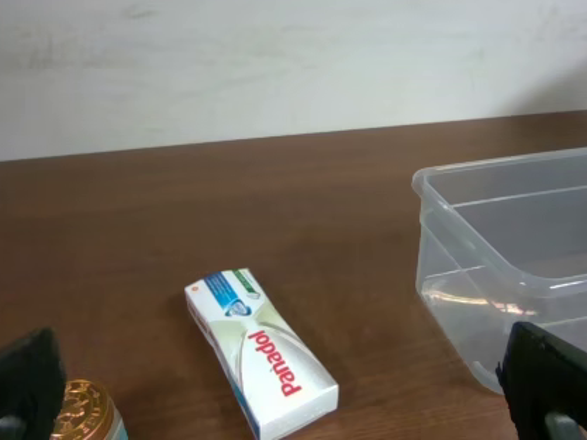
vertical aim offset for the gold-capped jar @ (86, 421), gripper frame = Down 12 cm.
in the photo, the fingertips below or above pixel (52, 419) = Above.
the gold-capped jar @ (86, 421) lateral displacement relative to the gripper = Left 9 cm.
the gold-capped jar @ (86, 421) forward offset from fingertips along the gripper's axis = 7 cm.
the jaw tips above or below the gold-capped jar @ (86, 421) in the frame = Above.
